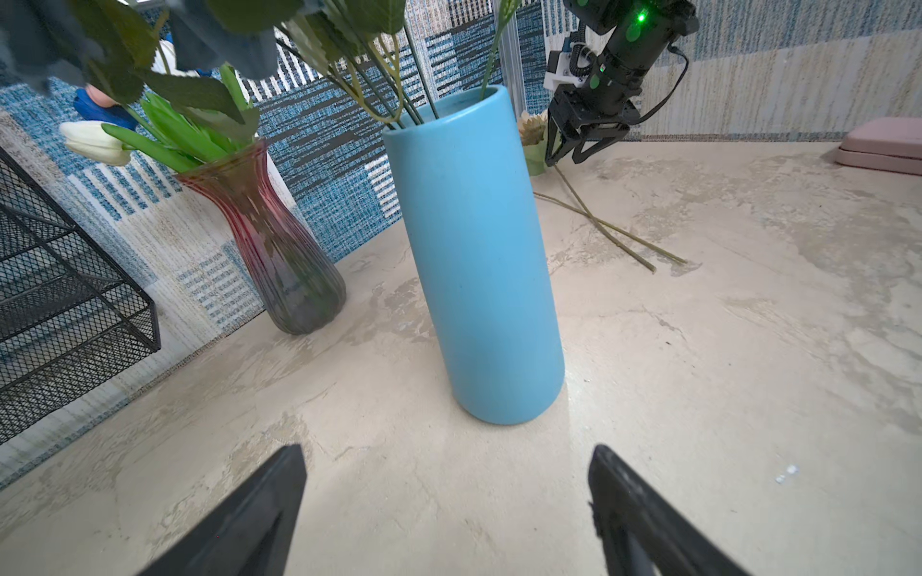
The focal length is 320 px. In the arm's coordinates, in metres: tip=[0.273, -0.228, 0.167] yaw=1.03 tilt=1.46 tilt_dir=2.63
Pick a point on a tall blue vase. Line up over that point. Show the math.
Tall blue vase: pixel (459, 169)
Going straight down, the gripper lands: below the picture
Error right in the picture ≈ 0.024 m
Error up in the picture ≈ 0.108 m
Picture right, in the arm's axes = (cos(yaw), sin(yaw)) = (cos(1.03), sin(1.03)) = (0.515, 0.857)
Picture up, in the arm's axes = (-sin(yaw), cos(yaw)) = (-0.857, 0.515)
Move = error right · picture right + error up · picture up = 0.024 · (0.515, 0.857) + 0.108 · (-0.857, 0.515) = (-0.080, 0.076) m
Target = tip + move = (0.273, -0.228) + (-0.080, 0.076) = (0.193, -0.152) m
Distance to move = √((-0.080)² + 0.076²) = 0.110 m
Lined up to begin with (within 0.02 m)? 0.110 ≥ 0.02, so no
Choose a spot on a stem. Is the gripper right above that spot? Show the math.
Stem: pixel (590, 217)
Going straight down, the gripper lands: below the picture
Error right in the picture ≈ 0.177 m
Error up in the picture ≈ 0.363 m
Picture right, in the arm's axes = (cos(yaw), sin(yaw)) = (cos(1.03), sin(1.03)) = (0.515, 0.857)
Picture up, in the arm's axes = (-sin(yaw), cos(yaw)) = (-0.857, 0.515)
Move = error right · picture right + error up · picture up = 0.177 · (0.515, 0.857) + 0.363 · (-0.857, 0.515) = (-0.220, 0.339) m
Target = tip + move = (0.273, -0.228) + (-0.220, 0.339) = (0.053, 0.111) m
Distance to move = √((-0.220)² + 0.339²) = 0.404 m
Lined up (within 0.02 m)? 0.404 ≥ 0.02, so no
